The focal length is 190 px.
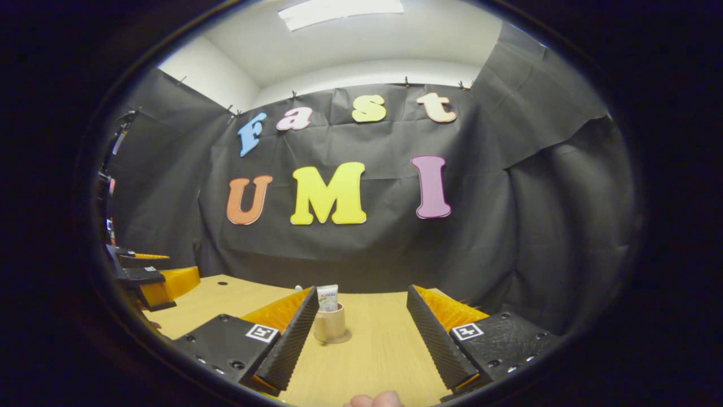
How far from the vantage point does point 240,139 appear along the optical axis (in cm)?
98.2

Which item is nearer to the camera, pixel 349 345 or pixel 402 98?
pixel 349 345

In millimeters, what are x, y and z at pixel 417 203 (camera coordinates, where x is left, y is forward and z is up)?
(-216, 721, 26)

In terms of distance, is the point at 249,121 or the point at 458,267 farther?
the point at 249,121

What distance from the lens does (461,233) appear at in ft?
2.258

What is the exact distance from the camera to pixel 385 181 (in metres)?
0.776

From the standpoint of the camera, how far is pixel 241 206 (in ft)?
2.830

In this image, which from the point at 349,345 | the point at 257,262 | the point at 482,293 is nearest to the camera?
the point at 349,345

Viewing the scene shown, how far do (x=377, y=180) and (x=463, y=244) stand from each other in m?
0.493

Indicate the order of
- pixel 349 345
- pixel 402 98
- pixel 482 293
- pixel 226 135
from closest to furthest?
pixel 349 345, pixel 482 293, pixel 402 98, pixel 226 135

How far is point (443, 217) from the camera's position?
70.2 cm

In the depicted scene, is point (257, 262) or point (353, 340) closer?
point (353, 340)

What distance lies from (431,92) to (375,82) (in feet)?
1.398

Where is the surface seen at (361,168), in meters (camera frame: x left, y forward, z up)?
(0.016, 0.814, 0.212)

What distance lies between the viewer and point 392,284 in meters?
0.714

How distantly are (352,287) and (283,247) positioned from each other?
0.376 m

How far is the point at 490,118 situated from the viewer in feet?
2.375

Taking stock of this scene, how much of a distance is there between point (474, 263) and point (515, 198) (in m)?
0.397

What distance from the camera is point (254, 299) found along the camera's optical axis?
545mm

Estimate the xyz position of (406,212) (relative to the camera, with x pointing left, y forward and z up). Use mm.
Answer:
(-170, 723, -16)

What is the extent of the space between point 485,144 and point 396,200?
1.994 feet

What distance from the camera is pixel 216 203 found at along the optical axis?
0.875 m

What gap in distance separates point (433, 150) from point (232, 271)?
1.294 metres
